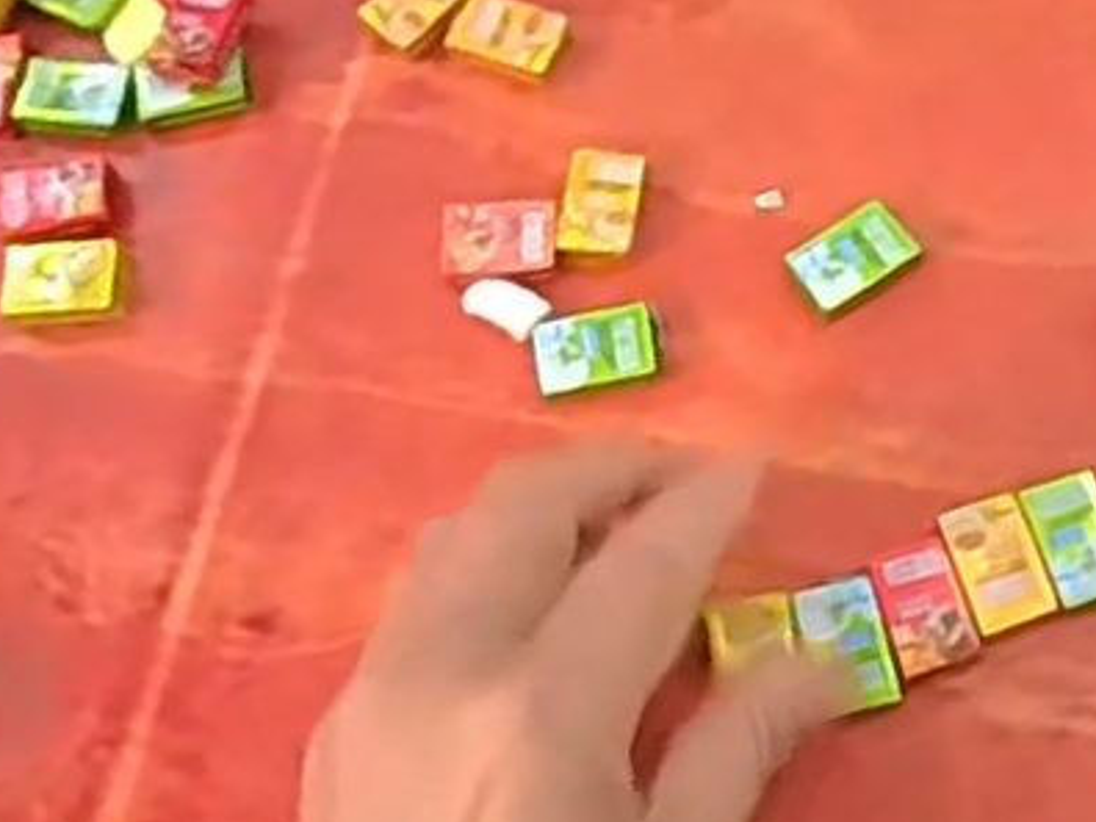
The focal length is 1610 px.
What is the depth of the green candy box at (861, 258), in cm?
35.5
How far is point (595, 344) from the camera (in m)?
0.343
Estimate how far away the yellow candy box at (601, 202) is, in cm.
36.2
